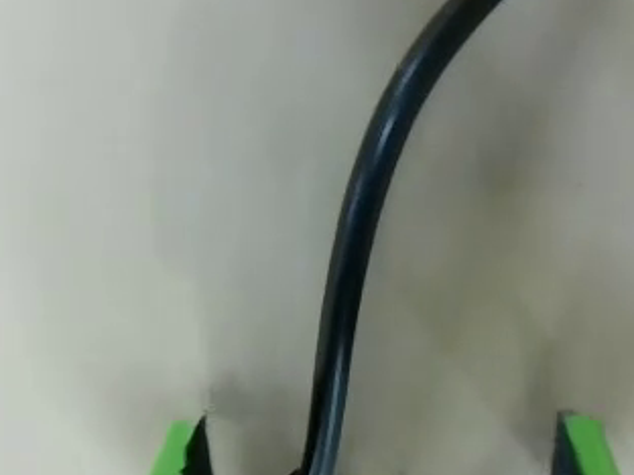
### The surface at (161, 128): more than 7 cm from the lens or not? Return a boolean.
true

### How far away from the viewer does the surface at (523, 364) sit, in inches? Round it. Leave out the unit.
6

